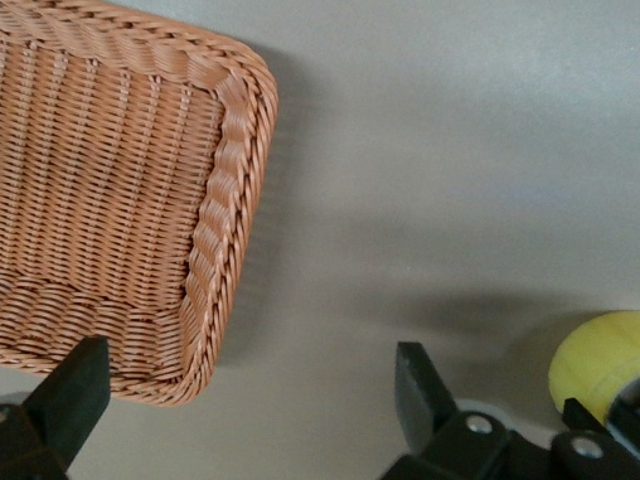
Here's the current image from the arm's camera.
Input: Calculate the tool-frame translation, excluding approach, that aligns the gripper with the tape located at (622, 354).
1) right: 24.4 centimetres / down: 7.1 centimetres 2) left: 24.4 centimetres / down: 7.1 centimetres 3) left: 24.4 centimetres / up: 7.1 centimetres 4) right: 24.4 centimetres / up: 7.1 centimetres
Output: 1) right: 24.4 centimetres / down: 7.1 centimetres
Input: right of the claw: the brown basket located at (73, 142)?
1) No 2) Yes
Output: 1) No
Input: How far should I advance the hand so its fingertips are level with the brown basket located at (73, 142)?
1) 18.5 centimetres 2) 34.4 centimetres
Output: 1) 18.5 centimetres
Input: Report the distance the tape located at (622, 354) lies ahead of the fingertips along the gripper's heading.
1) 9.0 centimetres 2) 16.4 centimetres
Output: 2) 16.4 centimetres
